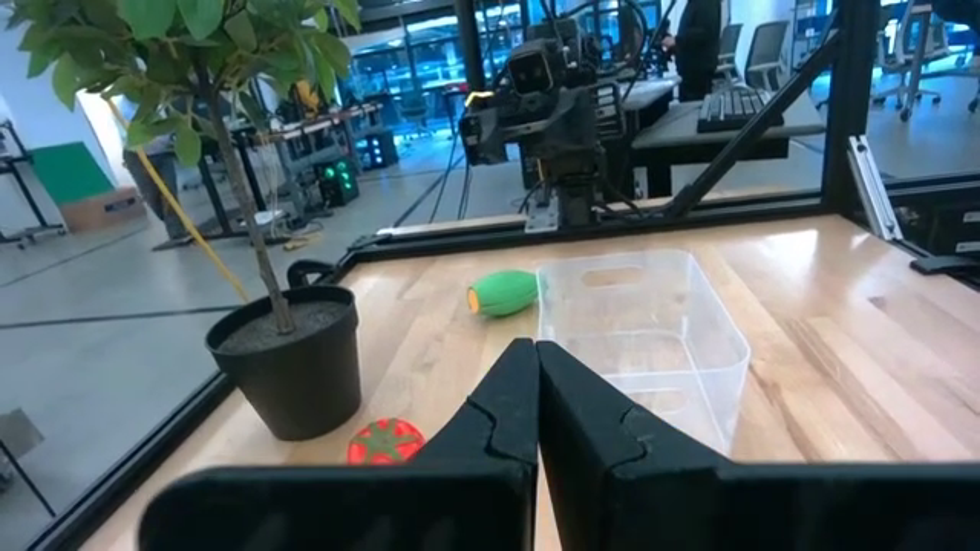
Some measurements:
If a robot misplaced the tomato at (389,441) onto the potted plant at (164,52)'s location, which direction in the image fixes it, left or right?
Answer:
right
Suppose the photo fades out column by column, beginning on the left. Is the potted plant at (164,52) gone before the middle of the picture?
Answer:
yes
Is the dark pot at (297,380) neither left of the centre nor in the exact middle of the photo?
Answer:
no
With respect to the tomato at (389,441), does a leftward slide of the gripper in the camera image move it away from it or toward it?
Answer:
toward it
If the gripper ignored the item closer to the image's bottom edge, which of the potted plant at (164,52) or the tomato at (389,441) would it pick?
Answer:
the potted plant
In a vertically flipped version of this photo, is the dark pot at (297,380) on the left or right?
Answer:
left
